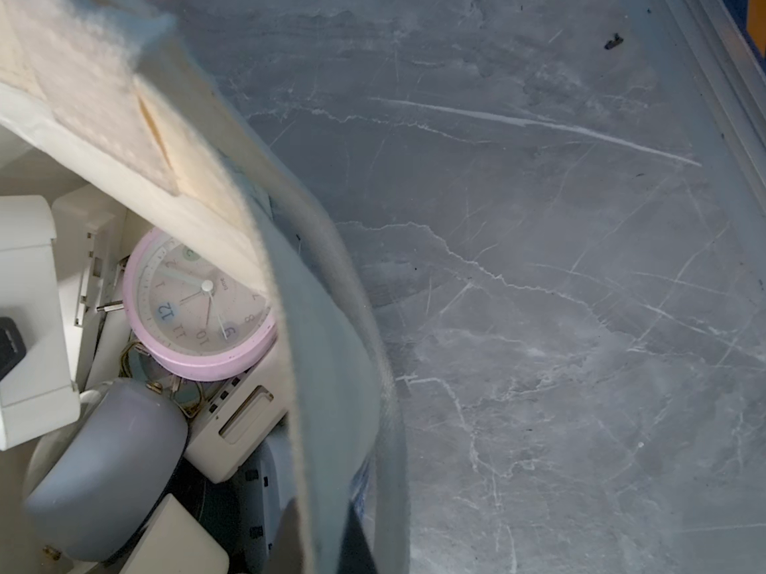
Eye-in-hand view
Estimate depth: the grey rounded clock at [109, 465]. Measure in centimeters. 22.8
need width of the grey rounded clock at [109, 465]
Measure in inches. 2.1
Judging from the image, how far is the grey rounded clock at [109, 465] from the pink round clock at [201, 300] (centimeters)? 9.1
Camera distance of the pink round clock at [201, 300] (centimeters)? 25.3
